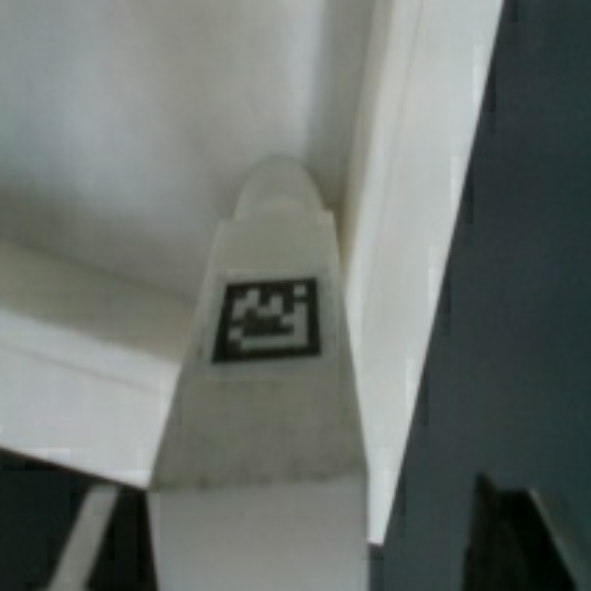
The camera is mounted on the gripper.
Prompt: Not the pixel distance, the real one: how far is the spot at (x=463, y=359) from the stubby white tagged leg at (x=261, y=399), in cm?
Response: 11.8 centimetres

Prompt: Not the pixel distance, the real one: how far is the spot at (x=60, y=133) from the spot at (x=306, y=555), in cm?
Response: 12.0 centimetres

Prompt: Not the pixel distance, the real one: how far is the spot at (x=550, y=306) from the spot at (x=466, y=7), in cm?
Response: 8.6 centimetres

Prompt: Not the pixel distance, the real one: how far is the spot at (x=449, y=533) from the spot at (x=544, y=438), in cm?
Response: 4.4 centimetres

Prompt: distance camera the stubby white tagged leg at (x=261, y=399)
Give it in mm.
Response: 74 millimetres

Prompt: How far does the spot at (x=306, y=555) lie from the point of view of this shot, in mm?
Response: 67 millimetres

